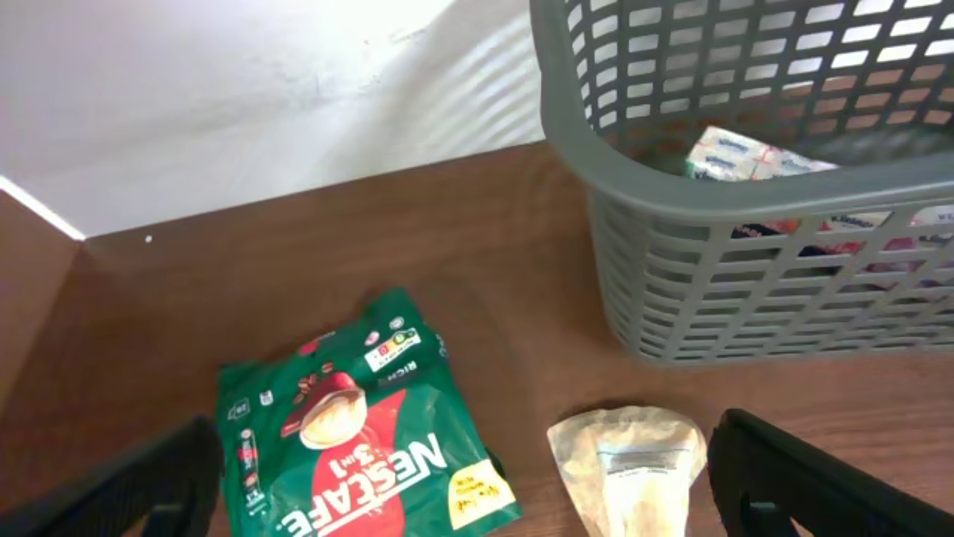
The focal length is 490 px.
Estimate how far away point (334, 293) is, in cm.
53.8
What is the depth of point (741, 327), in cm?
31.6
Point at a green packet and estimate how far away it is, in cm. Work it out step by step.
Location: (359, 461)
Edge pixels: (228, 509), (462, 400)
Span in pixels = √((462 - 228)² + (509 - 400)²) = 258 px
True span ≈ 19.0 cm
Depth = focal length × true span / span in pixels = 490 × 19.0 / 258 = 36.1 cm
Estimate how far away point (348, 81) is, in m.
0.521
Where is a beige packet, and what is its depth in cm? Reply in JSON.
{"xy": [631, 448], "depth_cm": 35.7}
